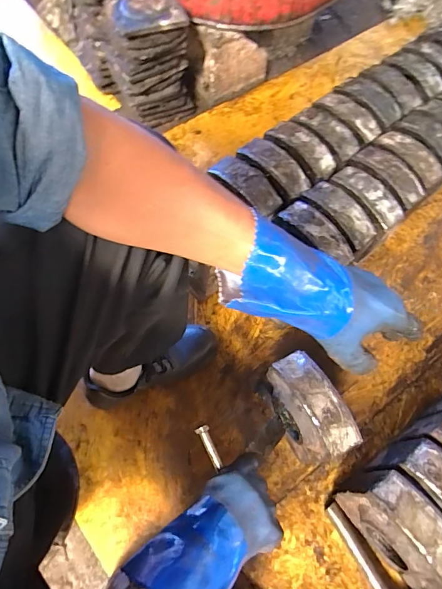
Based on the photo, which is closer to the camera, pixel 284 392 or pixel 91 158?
pixel 91 158

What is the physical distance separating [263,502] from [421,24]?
1.585 m

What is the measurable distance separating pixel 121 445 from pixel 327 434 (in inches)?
16.01

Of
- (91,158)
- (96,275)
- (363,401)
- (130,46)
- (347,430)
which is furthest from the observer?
(130,46)

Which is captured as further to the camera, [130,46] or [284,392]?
[130,46]

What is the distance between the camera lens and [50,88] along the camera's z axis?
0.262m

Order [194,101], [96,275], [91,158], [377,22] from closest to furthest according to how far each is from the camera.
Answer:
[91,158]
[96,275]
[194,101]
[377,22]

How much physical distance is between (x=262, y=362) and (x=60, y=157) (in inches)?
25.05

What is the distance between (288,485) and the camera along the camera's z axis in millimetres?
723

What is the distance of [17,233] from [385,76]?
0.949 m

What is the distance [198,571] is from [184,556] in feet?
0.065

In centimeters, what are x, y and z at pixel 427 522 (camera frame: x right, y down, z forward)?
(29.9, 33.1, 52.5)

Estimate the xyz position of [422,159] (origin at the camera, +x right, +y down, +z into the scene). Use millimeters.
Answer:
(435, -288, 838)

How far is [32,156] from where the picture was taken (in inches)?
10.50

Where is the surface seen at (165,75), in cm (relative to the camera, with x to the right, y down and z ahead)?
(-14.4, -56.0, 101.0)

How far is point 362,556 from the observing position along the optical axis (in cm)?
64.9

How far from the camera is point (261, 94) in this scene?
3.897ft

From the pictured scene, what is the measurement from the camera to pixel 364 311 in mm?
378

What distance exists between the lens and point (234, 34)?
100.3cm

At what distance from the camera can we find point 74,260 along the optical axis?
0.400m

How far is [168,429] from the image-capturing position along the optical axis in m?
0.756

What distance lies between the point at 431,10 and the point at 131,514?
173.1 centimetres

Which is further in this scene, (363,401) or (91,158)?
(363,401)
